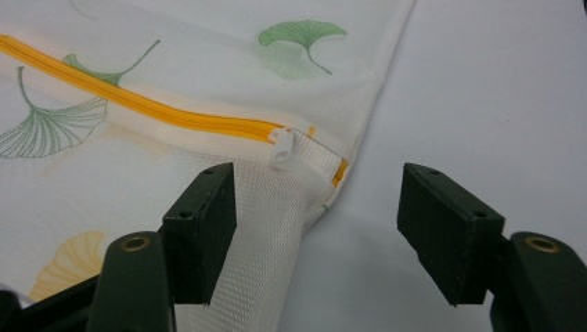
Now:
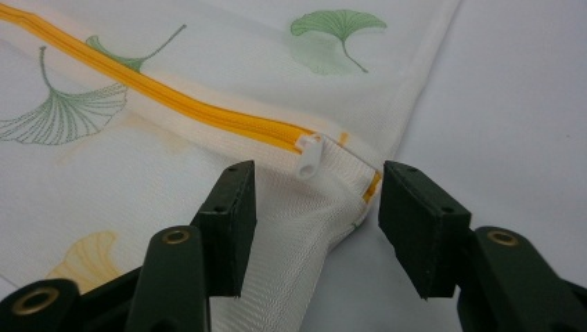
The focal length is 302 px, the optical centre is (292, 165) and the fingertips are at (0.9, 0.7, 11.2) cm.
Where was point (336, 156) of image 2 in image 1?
[306, 146]
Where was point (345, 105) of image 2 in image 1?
[313, 106]
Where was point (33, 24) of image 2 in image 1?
[10, 46]
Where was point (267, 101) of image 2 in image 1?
[242, 106]
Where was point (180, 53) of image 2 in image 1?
[155, 67]
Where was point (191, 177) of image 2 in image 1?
[173, 178]
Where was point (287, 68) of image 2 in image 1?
[258, 75]
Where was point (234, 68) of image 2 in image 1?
[208, 78]
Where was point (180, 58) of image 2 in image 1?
[156, 72]
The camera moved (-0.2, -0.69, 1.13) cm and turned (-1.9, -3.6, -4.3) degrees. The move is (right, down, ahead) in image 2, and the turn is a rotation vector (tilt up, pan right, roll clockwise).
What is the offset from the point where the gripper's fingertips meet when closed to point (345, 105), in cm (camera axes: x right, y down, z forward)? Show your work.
Match in image 1: (313, 106)
Lens distortion: small
With the camera's turn undone = (313, 106) rotated by (1.9, 3.6, 4.3) degrees = (337, 98)
Parallax in x = 337 − 345 = -8 px, too small to triangulate
Depth ≈ 13.7 cm
Right of the camera = (x − centre x) × depth / focal length = (345 − 292) × 13.7 / 302 = 2.4 cm
Down from the camera = (y − centre y) × depth / focal length = (105 − 165) × 13.7 / 302 = -2.7 cm
Offset = (right, down, depth) − fingertips = (2.4, -2.7, 13.7) − (0.9, 0.7, 11.2) = (1.5, -3.4, 2.5) cm
Would closing now pinch that exact spot? no
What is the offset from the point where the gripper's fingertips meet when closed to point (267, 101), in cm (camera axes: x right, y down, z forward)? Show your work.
Match in image 1: (242, 106)
Lens distortion: small
With the camera's turn undone = (242, 106) rotated by (1.9, 3.6, 4.3) degrees = (266, 93)
Parallax in y = 93 − 101 = -8 px, too small to triangulate
Depth ≈ 14.0 cm
Right of the camera = (x − centre x) × depth / focal length = (267 − 292) × 14.0 / 302 = -1.2 cm
Down from the camera = (y − centre y) × depth / focal length = (101 − 165) × 14.0 / 302 = -3.0 cm
Offset = (right, down, depth) − fingertips = (-1.2, -3.0, 14.0) − (0.9, 0.7, 11.2) = (-2.1, -3.7, 2.8) cm
Would closing now pinch that exact spot? no
